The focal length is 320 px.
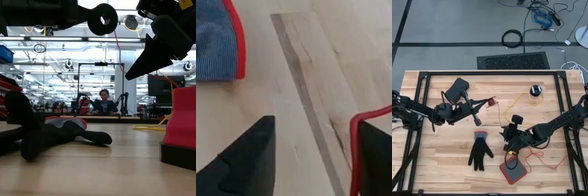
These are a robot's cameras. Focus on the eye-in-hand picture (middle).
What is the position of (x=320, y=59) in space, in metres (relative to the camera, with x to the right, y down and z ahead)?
(0.022, -0.032, 0.258)

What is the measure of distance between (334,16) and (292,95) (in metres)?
0.097

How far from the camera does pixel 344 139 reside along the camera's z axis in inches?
9.06

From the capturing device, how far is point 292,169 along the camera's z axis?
0.209 m

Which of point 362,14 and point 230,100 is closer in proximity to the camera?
point 230,100

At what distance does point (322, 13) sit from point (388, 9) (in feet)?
0.249

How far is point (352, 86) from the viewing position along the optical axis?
0.834 feet

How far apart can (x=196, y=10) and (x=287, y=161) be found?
12.5cm

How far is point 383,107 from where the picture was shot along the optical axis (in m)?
0.254

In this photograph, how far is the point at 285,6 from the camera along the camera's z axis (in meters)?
0.273

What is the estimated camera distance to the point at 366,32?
288 mm

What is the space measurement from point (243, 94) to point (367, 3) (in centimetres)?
16.5

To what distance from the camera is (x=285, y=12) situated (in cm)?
27.0

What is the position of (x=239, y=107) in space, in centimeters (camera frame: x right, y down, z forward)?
(-3.7, 0.6, 21.7)

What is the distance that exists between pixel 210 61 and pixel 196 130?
4.6 cm

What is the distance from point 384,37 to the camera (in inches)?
11.49

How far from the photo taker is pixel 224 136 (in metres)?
0.205

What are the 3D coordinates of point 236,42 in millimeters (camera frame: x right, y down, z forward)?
(-39, -37, 211)

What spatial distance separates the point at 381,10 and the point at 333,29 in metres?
0.067
